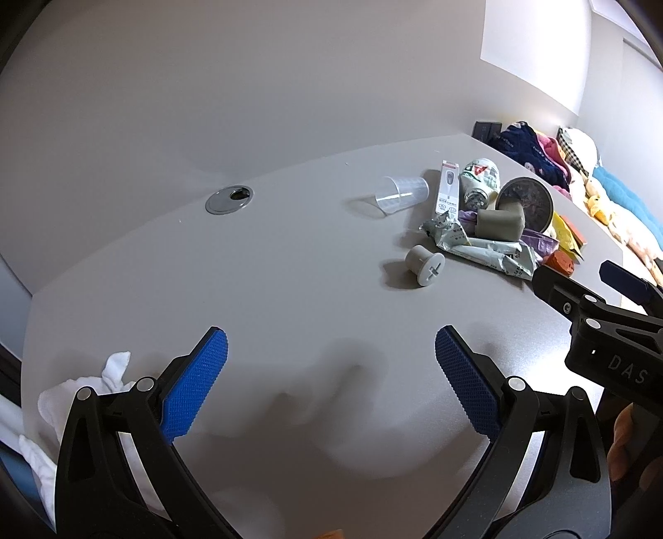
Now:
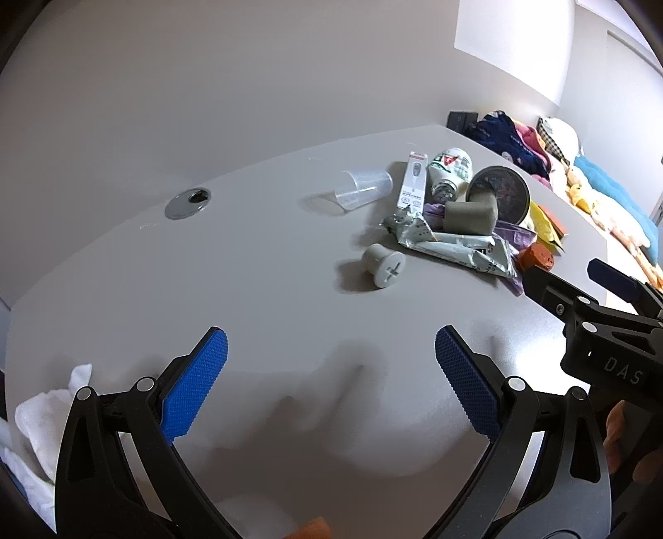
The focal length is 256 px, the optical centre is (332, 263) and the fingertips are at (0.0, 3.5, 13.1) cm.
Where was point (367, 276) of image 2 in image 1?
[410, 274]
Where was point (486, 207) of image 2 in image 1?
[514, 215]
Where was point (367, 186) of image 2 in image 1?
[405, 192]
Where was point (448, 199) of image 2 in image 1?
[480, 207]
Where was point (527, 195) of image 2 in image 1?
[550, 205]
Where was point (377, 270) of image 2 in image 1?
[421, 270]
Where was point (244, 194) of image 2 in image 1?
[286, 194]
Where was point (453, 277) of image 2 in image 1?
[485, 279]
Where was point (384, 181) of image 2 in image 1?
[420, 188]
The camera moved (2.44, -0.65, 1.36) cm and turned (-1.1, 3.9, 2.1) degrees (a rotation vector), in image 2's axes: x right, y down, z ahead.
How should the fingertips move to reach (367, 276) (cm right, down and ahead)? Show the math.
Match in image 1: (410, 274)
Lens distortion: small
Corrected for the turn = (410, 274) rotated by (1.1, -3.9, -2.1) degrees = (392, 266)
Parallax in x = 392 - 367 = 25 px
Pixels from centre = 392 - 332 = 60 px
Depth = (focal length * move right - pixels from centre * move ahead) / parallax = (256 * 2.44 - 60 * 1.36) / 25 = (624.64 - 81.6) / 25 = 543.04 / 25 = 21.7 cm
Right of the camera = (x - centre x) * depth / focal length = (367 - 332) * 21.7 / 256 = 3.0 cm
Down from the camera = (y - centre y) * depth / focal length = (276 - 263) * 21.7 / 256 = 1.1 cm
From the fingertips = (right, down, depth) - fingertips = (3.0, 1.1, 21.7) - (0.0, 3.5, 13.1) = (3.0, -2.4, 8.6) cm
Between the fingers? no
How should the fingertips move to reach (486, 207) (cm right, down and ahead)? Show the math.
Match in image 1: (514, 215)
Lens distortion: too large to triangulate
Depth ≈ 21.7 cm
Right of the camera ≈ 15.4 cm
Down from the camera ≈ -5.6 cm
From the fingertips = (right, down, depth) - fingertips = (15.4, -5.6, 21.7) - (0.0, 3.5, 13.1) = (15.4, -9.1, 8.6) cm
Between the fingers? no
